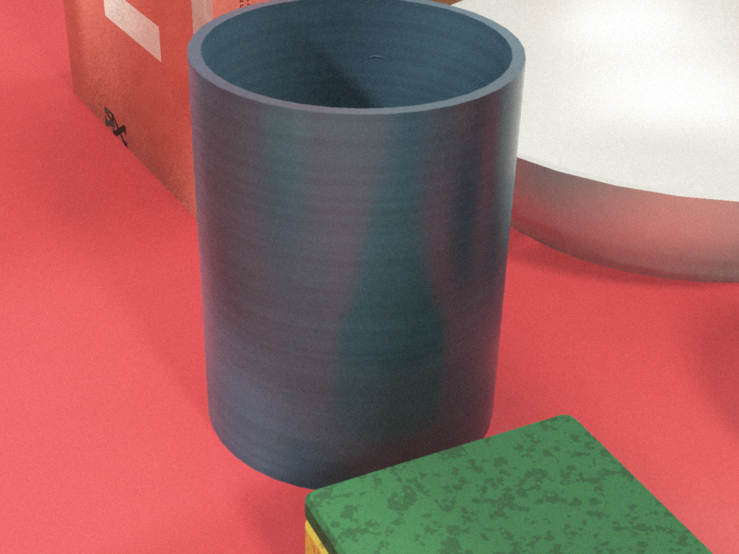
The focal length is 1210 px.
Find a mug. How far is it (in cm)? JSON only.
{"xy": [352, 229], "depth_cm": 25.7}
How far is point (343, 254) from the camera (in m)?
0.261
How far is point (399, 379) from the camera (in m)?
0.280
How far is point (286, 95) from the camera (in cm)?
31.5
